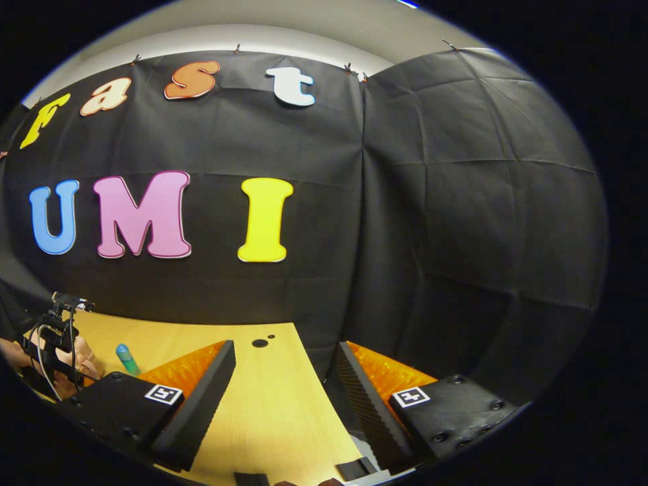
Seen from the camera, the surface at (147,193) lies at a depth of 19.5in.
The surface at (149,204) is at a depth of 19.8in.
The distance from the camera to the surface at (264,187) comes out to 26.4in.
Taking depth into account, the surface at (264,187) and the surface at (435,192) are 22.2in apart.
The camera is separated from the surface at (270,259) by 28.3in.
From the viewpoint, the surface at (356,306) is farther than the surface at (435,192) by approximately 8.4in.
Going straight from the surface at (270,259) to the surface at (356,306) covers 16.3in.
